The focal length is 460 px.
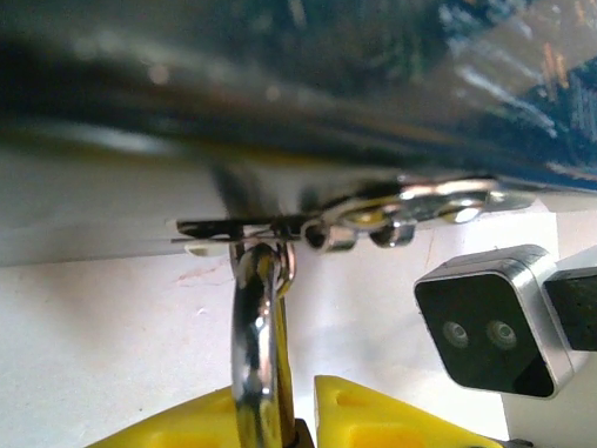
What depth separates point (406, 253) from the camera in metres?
0.244

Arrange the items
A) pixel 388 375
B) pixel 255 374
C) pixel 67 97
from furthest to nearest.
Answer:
pixel 388 375 > pixel 255 374 > pixel 67 97

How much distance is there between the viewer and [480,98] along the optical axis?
73mm

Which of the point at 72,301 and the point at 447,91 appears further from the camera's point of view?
the point at 72,301

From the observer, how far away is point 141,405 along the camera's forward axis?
0.124 metres

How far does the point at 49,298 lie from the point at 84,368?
0.020 meters

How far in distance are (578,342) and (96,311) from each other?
13.9cm

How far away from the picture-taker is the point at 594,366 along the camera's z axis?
150 millimetres

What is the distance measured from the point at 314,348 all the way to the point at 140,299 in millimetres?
80

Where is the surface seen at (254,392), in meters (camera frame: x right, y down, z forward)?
(-0.006, 0.022, 0.061)

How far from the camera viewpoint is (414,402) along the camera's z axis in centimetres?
24.0

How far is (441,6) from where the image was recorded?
0.070 m

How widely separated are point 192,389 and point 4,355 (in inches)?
2.14

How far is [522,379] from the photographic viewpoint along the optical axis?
14.4cm

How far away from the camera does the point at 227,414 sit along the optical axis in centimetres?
7.4

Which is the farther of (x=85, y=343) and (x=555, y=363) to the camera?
(x=555, y=363)

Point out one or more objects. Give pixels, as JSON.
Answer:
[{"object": "metal clasp", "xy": [402, 207]}]

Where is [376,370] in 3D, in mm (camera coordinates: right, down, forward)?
(36, 68, 214)
